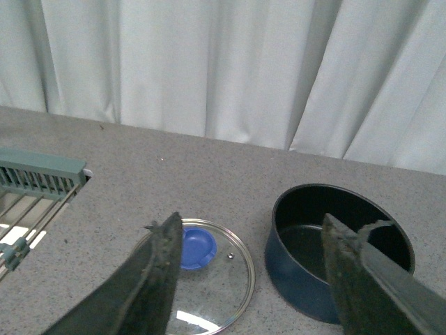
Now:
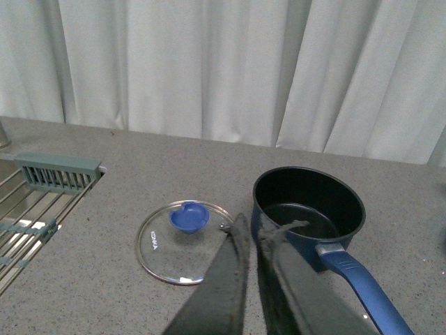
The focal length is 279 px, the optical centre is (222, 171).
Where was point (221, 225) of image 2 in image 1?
[230, 255]
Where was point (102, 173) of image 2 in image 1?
[88, 177]
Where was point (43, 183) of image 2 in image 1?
[18, 184]
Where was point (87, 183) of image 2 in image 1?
[70, 188]
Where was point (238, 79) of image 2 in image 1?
[251, 70]
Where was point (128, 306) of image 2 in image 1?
out of view
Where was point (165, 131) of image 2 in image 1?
[163, 127]
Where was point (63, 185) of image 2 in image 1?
[42, 188]
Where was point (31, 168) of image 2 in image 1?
[3, 168]
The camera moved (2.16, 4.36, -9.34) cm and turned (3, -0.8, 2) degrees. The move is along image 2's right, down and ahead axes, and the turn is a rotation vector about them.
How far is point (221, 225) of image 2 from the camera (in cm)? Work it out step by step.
In image 1: (230, 255)
Lens distortion: small
With the camera's turn undone = (230, 255) rotated by (-3, 0.8, -2) degrees = (237, 271)
Shift in y = 271 - 225 = 46 px
Pixels from centre = 271 - 171 = 100 px
Depth = (focal length * move down - pixels from centre * move ahead) / shift = (279 * 4.36 - 100 * (-9.34)) / 46 = (1216.44 - (-934)) / 46 = 2150.44 / 46 = 46.7 cm
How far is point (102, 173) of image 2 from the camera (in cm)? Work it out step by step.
In image 1: (88, 177)
Lens distortion: small
With the camera's turn undone = (88, 177) rotated by (-3, 0.8, -2) degrees = (93, 196)
Shift in y = 196 - 173 = 23 px
Pixels from centre = 196 - 171 = 25 px
Depth = (focal length * move down - pixels from centre * move ahead) / shift = (279 * 4.36 - 25 * (-9.34)) / 23 = (1216.44 - (-233.5)) / 23 = 1449.94 / 23 = 63.0 cm
